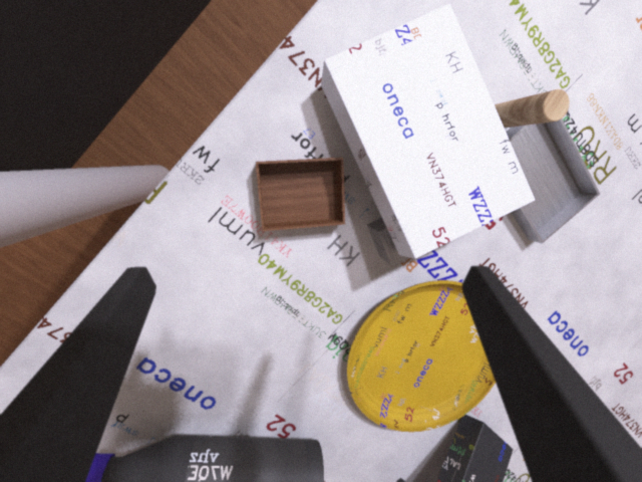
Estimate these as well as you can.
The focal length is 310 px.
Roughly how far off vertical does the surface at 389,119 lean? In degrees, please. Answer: 76°
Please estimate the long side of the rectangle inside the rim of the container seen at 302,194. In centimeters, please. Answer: 6.1 cm
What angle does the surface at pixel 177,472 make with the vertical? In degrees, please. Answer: 35°
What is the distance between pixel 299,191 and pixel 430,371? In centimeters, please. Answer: 22.4 cm
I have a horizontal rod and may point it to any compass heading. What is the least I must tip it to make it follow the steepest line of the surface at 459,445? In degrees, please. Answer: 90°
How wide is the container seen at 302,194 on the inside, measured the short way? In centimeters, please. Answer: 4.8 cm
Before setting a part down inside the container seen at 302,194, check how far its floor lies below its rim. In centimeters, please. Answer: 1.9 cm
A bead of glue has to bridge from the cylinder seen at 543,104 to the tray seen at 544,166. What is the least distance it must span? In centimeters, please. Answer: 0.6 cm
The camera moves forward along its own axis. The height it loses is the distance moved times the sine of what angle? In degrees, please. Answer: 73°
